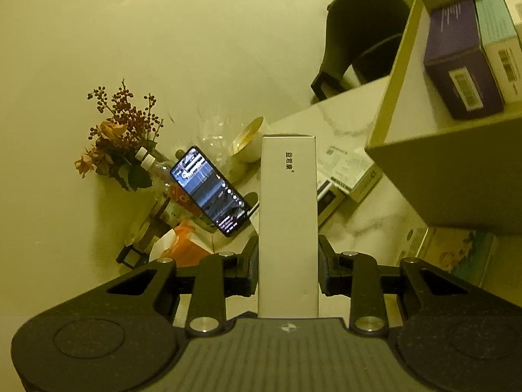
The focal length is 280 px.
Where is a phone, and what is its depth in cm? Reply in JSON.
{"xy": [200, 179], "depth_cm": 49.2}
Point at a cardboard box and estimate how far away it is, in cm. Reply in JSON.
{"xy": [497, 32], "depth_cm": 18.5}
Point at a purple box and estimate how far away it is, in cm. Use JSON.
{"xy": [455, 63], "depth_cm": 21.7}
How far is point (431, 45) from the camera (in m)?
0.249
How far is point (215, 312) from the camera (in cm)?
6.1
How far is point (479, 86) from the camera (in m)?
0.221
